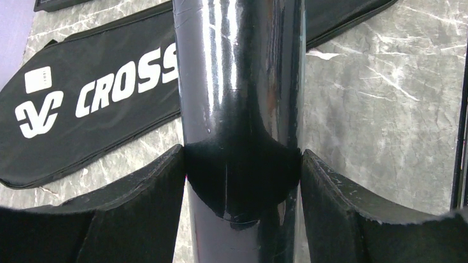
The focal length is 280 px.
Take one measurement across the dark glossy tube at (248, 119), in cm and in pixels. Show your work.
Physical size ≈ 5.7 cm
Edge pixels: (183, 121), (301, 118)
Size in the image = sqrt((301 - 183)^2 + (121 - 118)^2) = 118 px
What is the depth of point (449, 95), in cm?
22.3
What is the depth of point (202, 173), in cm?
12.9
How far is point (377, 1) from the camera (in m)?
0.247
